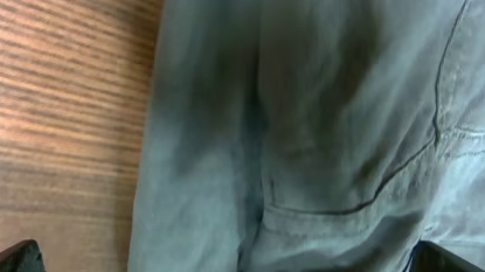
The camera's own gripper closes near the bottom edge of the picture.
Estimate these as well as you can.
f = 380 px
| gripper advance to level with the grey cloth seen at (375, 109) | 0.06 m |
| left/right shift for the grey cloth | 0.06 m to the right |
